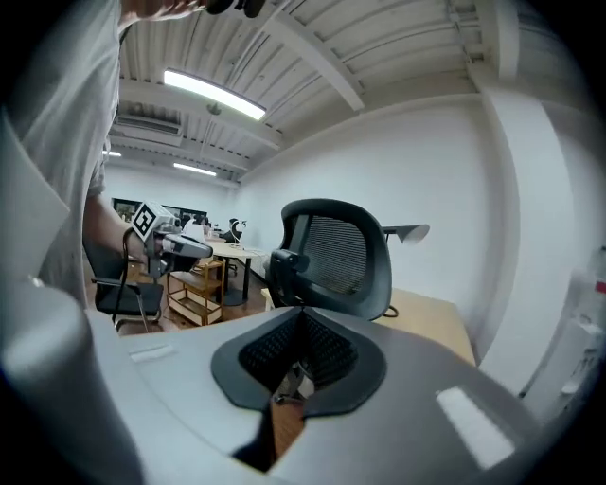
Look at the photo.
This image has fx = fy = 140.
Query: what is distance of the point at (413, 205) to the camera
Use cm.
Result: 102 cm
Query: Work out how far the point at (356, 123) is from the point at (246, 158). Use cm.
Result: 311 cm
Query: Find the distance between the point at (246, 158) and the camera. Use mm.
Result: 3455 mm
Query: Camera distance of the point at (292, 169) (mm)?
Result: 2270 mm
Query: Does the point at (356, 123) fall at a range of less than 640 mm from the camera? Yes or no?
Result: no
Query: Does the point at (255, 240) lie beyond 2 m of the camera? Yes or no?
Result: yes
